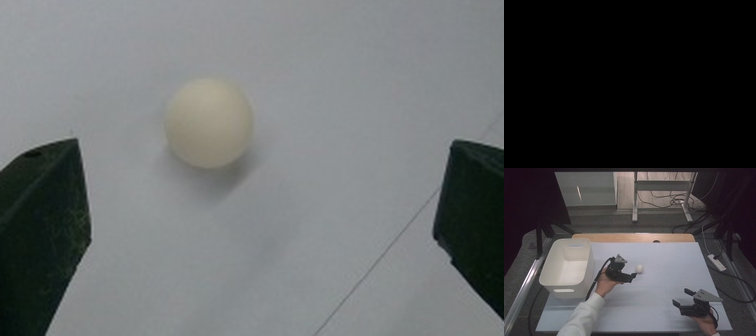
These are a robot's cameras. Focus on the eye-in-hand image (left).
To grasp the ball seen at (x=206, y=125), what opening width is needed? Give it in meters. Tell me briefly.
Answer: The true width of the ball seen at (x=206, y=125) is 0.038 meters.
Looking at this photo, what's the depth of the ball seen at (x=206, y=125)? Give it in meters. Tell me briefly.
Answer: The ball seen at (x=206, y=125) has a depth from the camera of 0.185 meters.
